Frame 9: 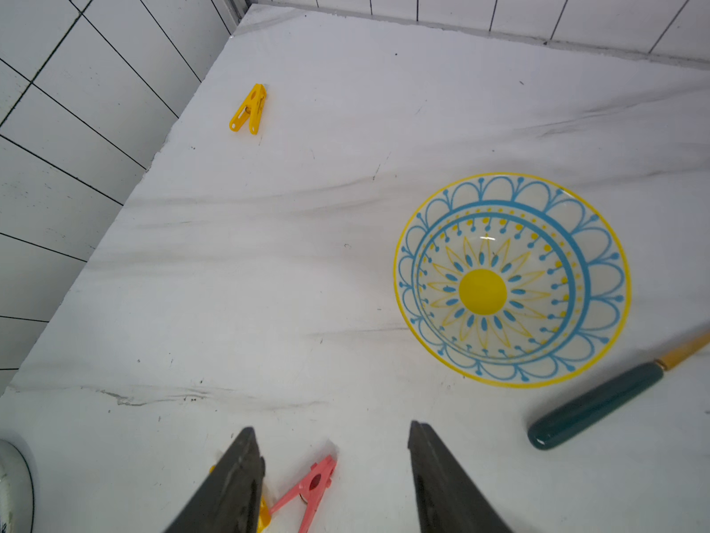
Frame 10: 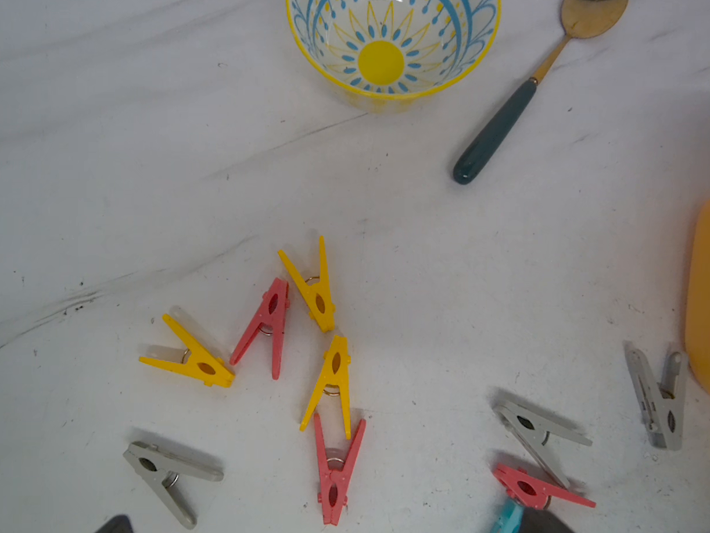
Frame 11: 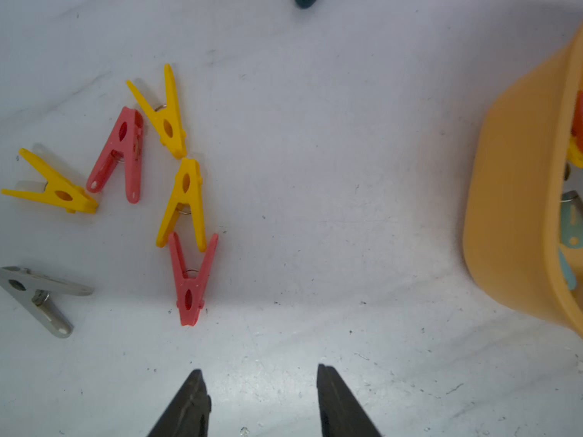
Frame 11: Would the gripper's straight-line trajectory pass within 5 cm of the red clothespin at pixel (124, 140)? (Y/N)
N
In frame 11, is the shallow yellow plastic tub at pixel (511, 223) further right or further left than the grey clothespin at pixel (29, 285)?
right
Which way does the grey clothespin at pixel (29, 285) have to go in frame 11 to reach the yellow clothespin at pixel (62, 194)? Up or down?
up
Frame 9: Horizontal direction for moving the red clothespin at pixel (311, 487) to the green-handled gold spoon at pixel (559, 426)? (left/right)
right
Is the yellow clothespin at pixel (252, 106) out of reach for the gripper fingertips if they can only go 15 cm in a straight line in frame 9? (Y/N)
Y
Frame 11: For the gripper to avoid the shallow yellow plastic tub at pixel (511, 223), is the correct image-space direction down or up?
down
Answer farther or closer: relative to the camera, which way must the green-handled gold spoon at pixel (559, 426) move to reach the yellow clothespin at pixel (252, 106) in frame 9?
farther
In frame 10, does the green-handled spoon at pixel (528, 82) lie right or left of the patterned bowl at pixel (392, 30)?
right
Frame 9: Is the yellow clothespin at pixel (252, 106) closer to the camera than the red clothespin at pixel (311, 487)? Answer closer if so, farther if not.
farther
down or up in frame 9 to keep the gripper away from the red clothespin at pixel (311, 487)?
up
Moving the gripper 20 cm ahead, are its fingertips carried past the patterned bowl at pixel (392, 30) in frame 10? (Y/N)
N
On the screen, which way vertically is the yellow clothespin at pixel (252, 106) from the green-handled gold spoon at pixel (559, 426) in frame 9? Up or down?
up
